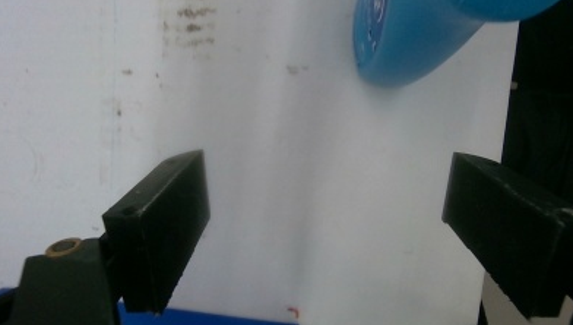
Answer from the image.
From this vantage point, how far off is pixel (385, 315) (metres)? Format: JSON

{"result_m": 0.251}

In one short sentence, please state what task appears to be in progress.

The gripper appears to be positioned to pick up a blue object from a white surface.

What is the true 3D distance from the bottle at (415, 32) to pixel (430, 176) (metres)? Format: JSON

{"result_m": 0.138}

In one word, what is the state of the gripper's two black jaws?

Open

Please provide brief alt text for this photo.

Black gripper jaws above a marked white surface

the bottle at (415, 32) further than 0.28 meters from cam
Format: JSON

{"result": false}

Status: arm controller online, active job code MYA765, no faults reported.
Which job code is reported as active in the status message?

MYA765

